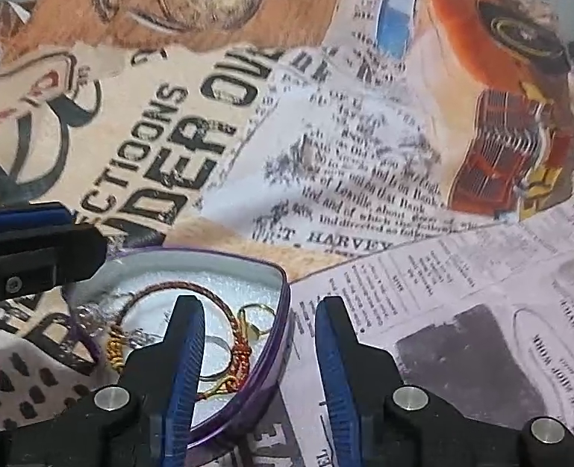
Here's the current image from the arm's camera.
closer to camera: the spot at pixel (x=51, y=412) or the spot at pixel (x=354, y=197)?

The spot at pixel (x=51, y=412)

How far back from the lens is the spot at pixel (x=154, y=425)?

74mm

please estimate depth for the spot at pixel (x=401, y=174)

291mm

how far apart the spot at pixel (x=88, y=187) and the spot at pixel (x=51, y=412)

147mm

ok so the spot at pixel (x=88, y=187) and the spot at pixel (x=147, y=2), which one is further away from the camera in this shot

The spot at pixel (x=147, y=2)

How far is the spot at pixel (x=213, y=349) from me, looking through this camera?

190mm

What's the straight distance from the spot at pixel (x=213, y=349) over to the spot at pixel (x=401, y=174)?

170mm

